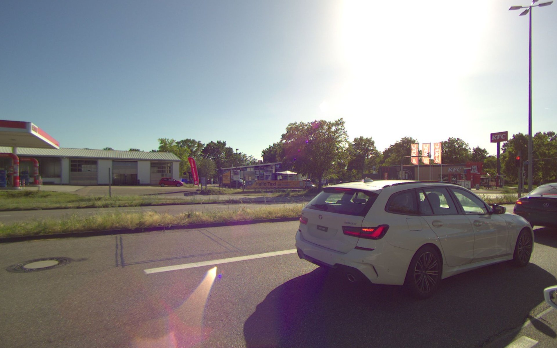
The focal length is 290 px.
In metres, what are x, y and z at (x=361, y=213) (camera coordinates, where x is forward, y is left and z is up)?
(3.36, -0.98, -0.45)

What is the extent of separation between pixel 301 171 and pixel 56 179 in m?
40.5

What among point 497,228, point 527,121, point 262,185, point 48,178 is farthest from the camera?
point 48,178

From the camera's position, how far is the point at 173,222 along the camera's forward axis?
27.2 feet

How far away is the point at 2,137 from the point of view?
32.1 m

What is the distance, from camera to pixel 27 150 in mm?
45694

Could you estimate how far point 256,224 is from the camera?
893 cm

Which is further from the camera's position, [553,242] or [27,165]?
[27,165]

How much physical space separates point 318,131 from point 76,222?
95.8 ft

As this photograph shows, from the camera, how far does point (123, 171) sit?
5095 cm

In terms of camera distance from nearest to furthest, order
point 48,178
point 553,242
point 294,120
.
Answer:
point 553,242, point 294,120, point 48,178

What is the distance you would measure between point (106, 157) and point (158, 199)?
3602 cm

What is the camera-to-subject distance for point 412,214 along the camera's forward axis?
367 centimetres

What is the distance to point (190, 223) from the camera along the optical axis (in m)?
8.35

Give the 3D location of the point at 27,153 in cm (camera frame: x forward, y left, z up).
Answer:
(4390, 3819, 294)

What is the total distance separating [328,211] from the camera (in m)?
3.71

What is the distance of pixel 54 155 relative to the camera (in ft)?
150

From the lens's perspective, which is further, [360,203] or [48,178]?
[48,178]

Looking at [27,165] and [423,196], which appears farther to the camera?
[27,165]

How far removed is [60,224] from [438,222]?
8.20 meters

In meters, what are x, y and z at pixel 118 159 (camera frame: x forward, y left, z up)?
(50.68, 28.09, 2.38)

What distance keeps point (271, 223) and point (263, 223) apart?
0.99 ft

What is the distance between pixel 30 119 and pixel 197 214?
27416mm
